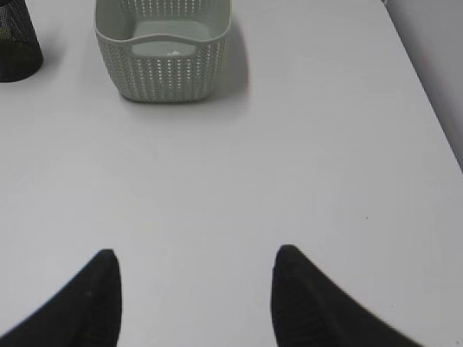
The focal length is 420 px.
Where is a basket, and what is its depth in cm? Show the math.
Location: (143, 58)
Edges: (100, 51), (226, 51)
Apparent span = 226 − 100 = 126 px
Actual span ≈ 13.0 cm
Depth = focal length × actual span / apparent span = 420 × 13.0 / 126 = 43.3 cm
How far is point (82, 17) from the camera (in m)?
0.599
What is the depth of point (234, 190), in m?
0.413
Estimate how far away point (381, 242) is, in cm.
37.8
